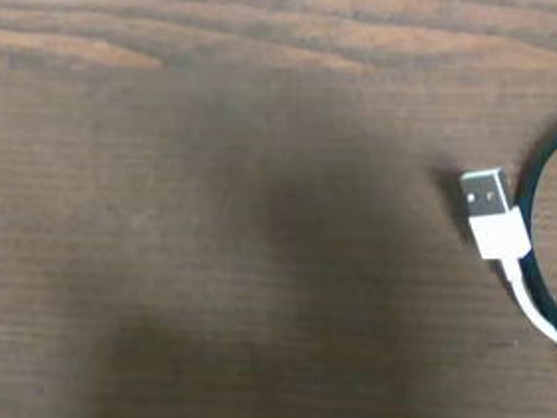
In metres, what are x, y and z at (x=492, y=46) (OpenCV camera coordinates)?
(0.078, -0.059, 0.244)

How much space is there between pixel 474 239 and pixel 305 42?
0.313 ft

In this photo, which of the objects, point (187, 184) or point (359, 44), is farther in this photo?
point (359, 44)

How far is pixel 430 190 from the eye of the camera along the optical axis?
21.8 cm

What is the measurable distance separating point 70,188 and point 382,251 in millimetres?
106

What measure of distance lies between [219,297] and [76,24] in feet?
0.409

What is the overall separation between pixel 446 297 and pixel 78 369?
11.5 centimetres

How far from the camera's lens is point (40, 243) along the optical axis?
0.208 meters

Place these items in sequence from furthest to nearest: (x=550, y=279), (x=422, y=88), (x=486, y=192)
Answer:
(x=422, y=88), (x=550, y=279), (x=486, y=192)

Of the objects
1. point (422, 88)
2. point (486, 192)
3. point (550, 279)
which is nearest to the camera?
point (486, 192)

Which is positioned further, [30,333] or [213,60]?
[213,60]

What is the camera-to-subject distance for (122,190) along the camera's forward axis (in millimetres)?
217

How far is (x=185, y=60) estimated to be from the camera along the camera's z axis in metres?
0.241

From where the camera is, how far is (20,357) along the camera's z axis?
19.1cm

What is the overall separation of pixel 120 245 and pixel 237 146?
0.174ft

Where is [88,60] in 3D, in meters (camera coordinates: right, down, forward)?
(-0.072, -0.055, 0.241)

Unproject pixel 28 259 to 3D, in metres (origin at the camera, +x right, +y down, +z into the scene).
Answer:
(-0.082, 0.017, 0.206)

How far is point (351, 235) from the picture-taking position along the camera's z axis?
0.211m

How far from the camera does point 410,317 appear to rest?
199 millimetres

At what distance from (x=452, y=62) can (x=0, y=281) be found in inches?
6.88

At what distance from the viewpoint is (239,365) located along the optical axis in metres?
0.192

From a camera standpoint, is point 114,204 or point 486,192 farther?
point 114,204

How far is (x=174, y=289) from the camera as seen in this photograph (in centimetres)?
20.2
